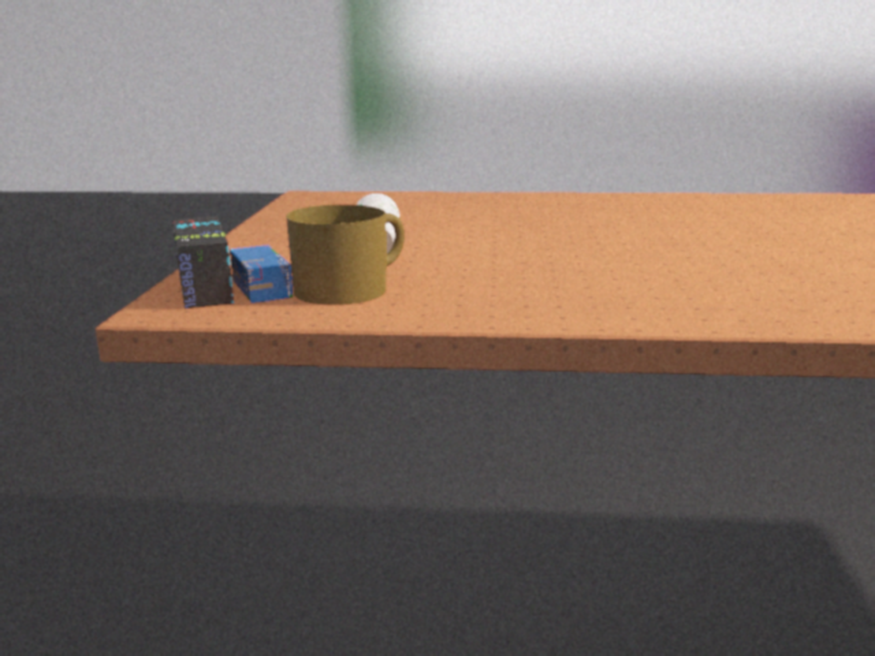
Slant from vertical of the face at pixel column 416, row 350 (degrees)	0°
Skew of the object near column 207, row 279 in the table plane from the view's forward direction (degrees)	19°
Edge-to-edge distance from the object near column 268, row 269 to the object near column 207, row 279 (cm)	0.5 centimeters
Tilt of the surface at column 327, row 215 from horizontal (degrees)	89°
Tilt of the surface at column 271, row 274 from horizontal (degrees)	89°
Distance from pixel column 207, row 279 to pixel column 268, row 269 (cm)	5.0 centimeters
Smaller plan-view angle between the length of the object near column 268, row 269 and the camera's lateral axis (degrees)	65°
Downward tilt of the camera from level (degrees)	20°
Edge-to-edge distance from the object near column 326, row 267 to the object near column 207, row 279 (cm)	4.9 centimeters
